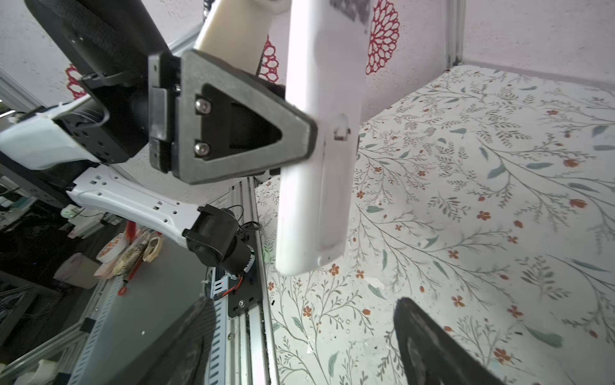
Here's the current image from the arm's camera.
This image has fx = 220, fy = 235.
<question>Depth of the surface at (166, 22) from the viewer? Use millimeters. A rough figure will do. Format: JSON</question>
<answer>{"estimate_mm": 475}</answer>
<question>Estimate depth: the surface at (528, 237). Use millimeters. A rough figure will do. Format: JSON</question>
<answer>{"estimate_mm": 290}</answer>
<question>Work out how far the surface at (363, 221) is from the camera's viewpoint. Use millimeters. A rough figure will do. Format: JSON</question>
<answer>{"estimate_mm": 419}</answer>
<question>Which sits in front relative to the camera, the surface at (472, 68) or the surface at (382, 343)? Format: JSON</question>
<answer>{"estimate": "surface at (382, 343)"}</answer>
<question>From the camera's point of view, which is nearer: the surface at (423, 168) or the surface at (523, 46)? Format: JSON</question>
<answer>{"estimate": "surface at (423, 168)"}</answer>
